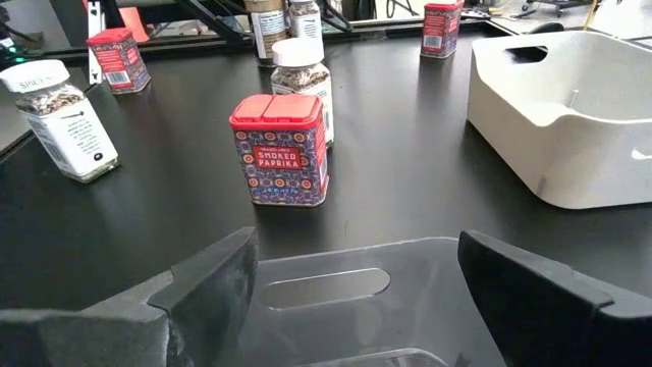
Operator: Looking down from my wrist, is the red lid located at column 286, row 111 off to my left? Answer yes or no.
Robot: Yes
Operator: Left or right of the claw is the white-lidded jar located at column 53, row 105?
Robot: Left
Operator: Relative to the gripper, how far over to the left or right is the white label located at column 68, row 130? Round it.
Robot: 10 inches left
Operator: How far ahead of the fingertips is the red lid located at column 286, row 111, measured along the gripper's pointing direction? Round it.
Robot: About 6 inches
